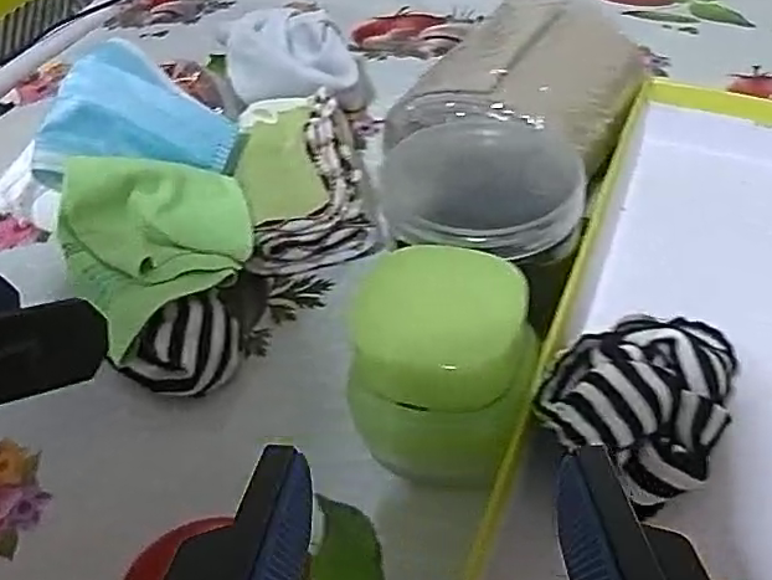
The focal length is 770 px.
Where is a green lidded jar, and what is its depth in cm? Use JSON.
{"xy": [437, 357], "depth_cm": 19.9}
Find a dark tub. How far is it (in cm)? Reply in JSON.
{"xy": [480, 195], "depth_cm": 24.8}
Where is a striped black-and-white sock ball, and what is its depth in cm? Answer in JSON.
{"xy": [642, 406], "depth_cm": 20.9}
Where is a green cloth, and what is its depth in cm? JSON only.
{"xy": [154, 220], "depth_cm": 29.6}
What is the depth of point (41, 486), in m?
0.240
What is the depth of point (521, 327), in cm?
20.5
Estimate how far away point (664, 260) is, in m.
0.302
